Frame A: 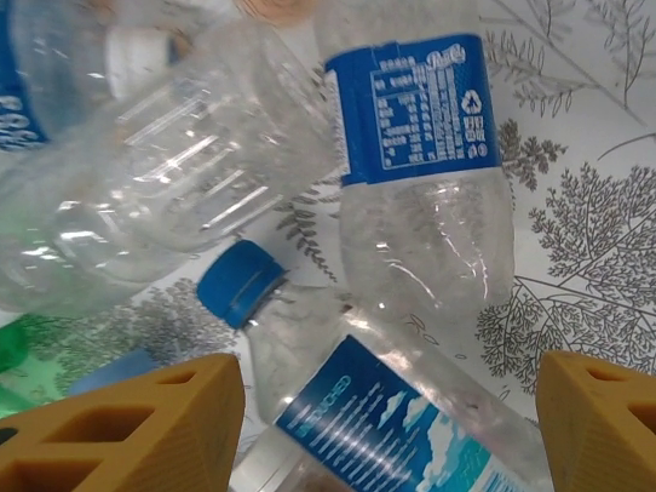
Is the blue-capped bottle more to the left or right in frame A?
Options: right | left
right
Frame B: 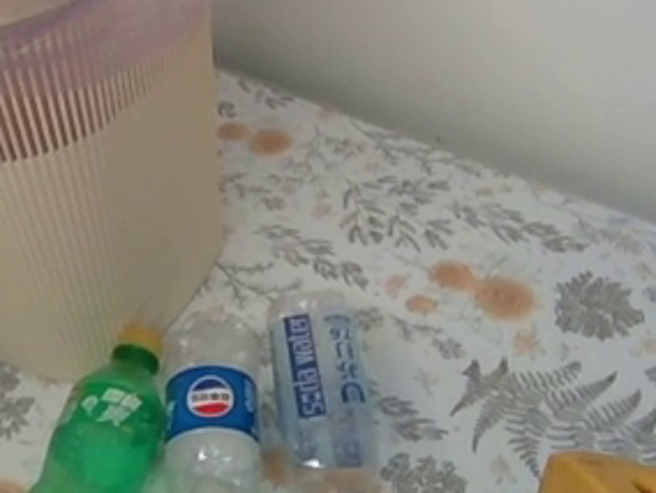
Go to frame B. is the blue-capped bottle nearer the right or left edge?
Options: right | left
left
